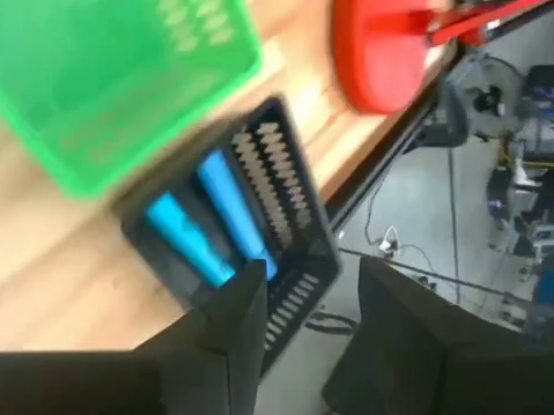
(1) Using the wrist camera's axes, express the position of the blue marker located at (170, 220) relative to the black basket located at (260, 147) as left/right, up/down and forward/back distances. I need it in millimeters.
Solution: left: 51, then down: 46, then back: 25
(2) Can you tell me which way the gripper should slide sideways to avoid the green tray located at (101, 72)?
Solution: right
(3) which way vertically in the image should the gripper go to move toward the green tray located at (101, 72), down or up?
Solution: up
